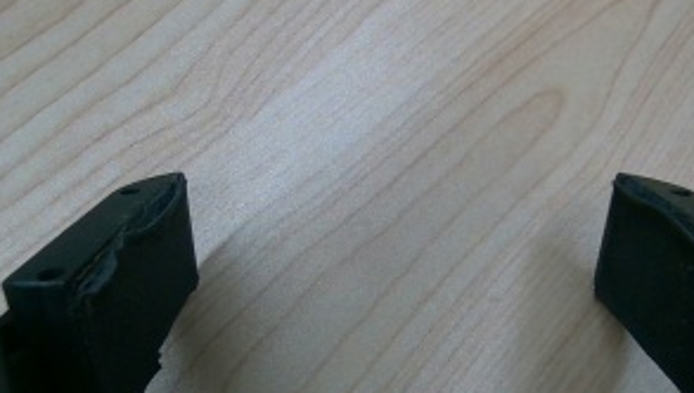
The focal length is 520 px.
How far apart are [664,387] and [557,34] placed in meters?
0.085

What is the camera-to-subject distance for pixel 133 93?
12.2cm

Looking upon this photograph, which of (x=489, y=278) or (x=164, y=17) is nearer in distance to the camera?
(x=489, y=278)

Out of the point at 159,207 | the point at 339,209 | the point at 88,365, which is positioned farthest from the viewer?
the point at 339,209

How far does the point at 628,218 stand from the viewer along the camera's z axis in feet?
0.272

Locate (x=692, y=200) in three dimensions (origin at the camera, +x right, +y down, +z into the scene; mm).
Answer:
(55, 1, 79)

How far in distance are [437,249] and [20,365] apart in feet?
0.237

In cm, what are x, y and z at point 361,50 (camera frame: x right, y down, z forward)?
(0.3, -3.5, 12.7)

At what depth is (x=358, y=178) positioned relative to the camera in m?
0.111

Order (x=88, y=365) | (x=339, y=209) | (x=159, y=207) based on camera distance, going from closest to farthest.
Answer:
1. (x=88, y=365)
2. (x=159, y=207)
3. (x=339, y=209)

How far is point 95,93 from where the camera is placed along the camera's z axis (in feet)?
0.400

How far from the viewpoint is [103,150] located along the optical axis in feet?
0.377

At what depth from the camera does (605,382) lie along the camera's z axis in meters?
0.092

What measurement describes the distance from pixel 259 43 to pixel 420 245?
0.211ft

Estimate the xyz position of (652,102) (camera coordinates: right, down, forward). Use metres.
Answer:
(0.072, -0.022, 0.119)

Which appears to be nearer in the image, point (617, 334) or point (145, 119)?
point (617, 334)

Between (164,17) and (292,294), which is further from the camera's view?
(164,17)

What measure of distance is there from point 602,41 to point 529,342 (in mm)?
79

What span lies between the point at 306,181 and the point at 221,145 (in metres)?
0.021

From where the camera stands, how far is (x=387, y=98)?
0.395 feet

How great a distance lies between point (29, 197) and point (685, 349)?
0.125 metres

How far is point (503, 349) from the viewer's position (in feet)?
0.312

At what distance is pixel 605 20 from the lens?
131 millimetres
